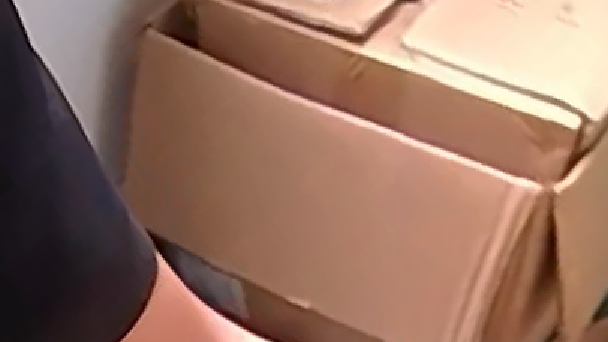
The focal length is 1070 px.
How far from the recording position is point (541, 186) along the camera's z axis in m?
0.774

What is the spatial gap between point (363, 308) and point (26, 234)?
0.520m

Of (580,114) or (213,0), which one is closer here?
(580,114)

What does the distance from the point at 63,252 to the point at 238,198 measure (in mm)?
526

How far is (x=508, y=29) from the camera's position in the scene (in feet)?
2.816

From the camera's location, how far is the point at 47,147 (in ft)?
1.033

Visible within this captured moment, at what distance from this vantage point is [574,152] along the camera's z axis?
789 millimetres

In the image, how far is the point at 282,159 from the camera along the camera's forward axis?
32.52 inches

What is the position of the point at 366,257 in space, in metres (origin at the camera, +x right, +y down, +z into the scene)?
(0.047, 0.065, 0.806)

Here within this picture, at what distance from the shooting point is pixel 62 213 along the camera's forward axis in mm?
316

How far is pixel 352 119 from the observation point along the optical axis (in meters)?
0.813

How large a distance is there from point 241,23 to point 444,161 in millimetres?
199

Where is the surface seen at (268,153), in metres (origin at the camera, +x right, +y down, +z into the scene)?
(-0.027, -0.013, 0.833)

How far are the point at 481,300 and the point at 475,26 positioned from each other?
0.216m

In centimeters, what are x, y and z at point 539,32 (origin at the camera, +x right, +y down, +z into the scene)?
(18.5, -10.9, 85.8)

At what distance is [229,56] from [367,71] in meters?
0.116

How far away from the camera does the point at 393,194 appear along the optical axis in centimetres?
80.4

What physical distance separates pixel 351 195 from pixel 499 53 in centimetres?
15.6

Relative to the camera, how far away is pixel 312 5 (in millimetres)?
844
